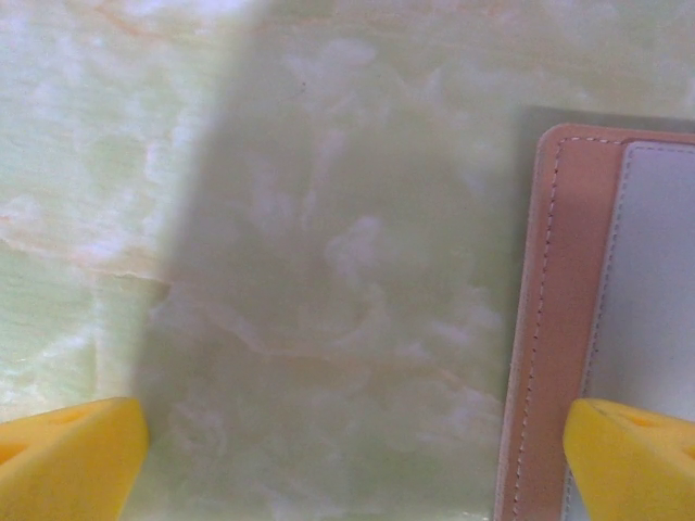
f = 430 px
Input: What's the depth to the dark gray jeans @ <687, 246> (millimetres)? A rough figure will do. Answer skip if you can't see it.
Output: skip
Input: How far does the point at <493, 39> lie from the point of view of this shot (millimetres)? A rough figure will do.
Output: 93 mm
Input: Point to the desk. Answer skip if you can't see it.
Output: <327, 270>
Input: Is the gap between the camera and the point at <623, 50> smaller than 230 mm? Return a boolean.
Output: true
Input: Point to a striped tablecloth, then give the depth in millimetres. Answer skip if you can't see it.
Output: skip
